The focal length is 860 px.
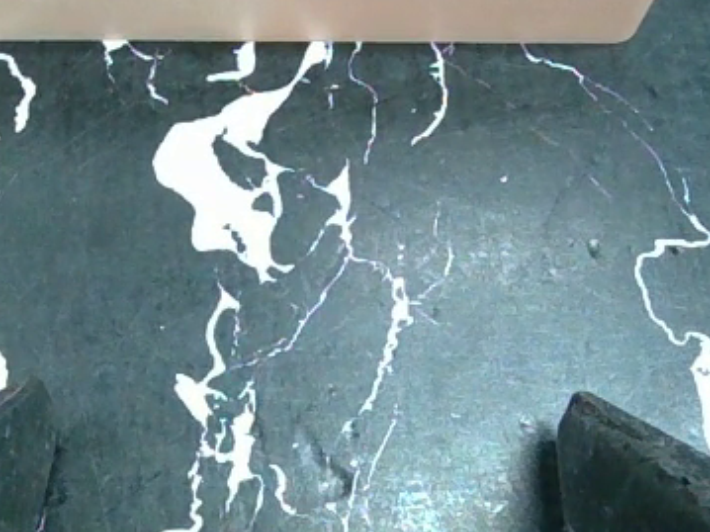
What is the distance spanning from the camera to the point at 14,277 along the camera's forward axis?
6.38 inches

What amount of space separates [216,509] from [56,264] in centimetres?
5.7

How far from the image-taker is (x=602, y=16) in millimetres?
183

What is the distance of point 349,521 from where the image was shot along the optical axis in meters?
0.147

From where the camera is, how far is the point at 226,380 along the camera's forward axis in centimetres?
15.7

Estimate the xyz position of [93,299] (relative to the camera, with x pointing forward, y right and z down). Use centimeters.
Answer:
(16.1, -5.0, 0.7)

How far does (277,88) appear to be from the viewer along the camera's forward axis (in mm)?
182

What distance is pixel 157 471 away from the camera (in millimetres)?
149

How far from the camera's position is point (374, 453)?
152mm

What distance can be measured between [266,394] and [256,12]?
7.9 cm

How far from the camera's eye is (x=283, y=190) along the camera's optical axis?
0.173 metres

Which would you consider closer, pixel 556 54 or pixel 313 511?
pixel 313 511

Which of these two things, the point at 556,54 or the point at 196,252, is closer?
the point at 196,252

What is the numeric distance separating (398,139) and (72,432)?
87mm

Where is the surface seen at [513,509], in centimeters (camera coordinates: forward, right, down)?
(15.0, 2.8, 4.3)

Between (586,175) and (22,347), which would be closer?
(22,347)

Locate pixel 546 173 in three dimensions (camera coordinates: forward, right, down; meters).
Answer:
(0.177, 0.039, -0.019)

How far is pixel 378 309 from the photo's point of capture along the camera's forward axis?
16.4 centimetres

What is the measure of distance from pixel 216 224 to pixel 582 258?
0.072 m

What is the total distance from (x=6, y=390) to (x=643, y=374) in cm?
11.4

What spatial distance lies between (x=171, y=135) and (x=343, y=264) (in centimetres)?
4.5
